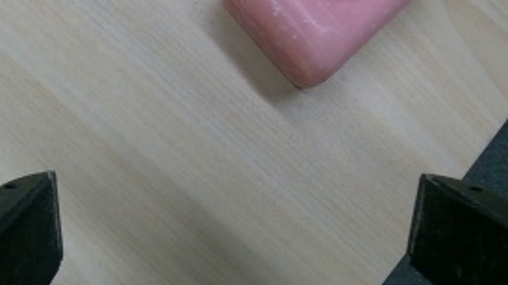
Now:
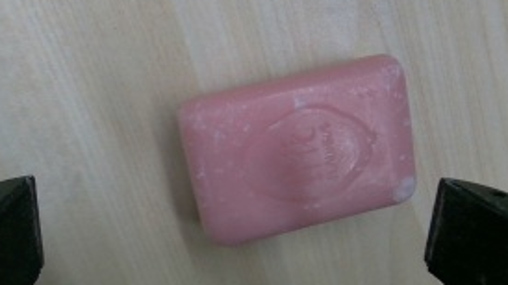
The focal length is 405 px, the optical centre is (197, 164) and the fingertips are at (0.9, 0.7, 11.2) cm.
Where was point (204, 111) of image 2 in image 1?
out of view
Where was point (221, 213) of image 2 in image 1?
[311, 36]
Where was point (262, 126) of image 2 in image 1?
out of view
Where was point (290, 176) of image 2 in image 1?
out of view
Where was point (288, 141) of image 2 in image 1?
out of view
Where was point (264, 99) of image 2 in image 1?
out of view
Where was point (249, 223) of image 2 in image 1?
[339, 36]
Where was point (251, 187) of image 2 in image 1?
out of view
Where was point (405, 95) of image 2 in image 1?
out of view
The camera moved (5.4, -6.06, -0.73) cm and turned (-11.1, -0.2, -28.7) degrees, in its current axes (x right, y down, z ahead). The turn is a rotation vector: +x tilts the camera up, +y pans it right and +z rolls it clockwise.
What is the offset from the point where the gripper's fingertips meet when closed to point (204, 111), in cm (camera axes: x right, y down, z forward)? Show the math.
In image 1: out of view, so can't triangulate
Depth by eye ≈ 12.9 cm
Right of the camera = (x - centre x) * depth / focal length = (204 - 197) * 12.9 / 405 = 0.2 cm
Down from the camera = (y - centre y) * depth / focal length = (111 - 164) * 12.9 / 405 = -1.7 cm
Offset = (right, down, depth) - fingertips = (0.2, -1.7, 12.9) - (0.9, 0.7, 11.2) = (-0.7, -2.4, 1.7) cm
Would closing now pinch that exact spot? no
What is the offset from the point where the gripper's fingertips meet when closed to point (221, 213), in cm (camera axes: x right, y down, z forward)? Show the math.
In image 1: (311, 36)
Lens distortion: small
Without the rotation = (311, 36) rotated by (11.1, 0.2, 28.7) degrees = (391, 25)
Shift in y = 25 - 213 = -188 px
Pixels from centre = 25 - 164 = -139 px
Depth = (focal length * move down - pixels from centre * move ahead) / shift = (405 * (-6.06) - (-139) * (-0.73)) / (-188) = (-2454.3 - 101.47) / (-188) = -2555.77 / (-188) = 13.6 cm
Right of the camera = (x - centre x) * depth / focal length = (221 - 197) * 13.6 / 405 = 0.8 cm
Down from the camera = (y - centre y) * depth / focal length = (213 - 164) * 13.6 / 405 = 1.6 cm
Offset = (right, down, depth) - fingertips = (0.8, 1.6, 13.6) - (0.9, 0.7, 11.2) = (-0.1, 0.9, 2.4) cm
Would closing now pinch that exact spot? no
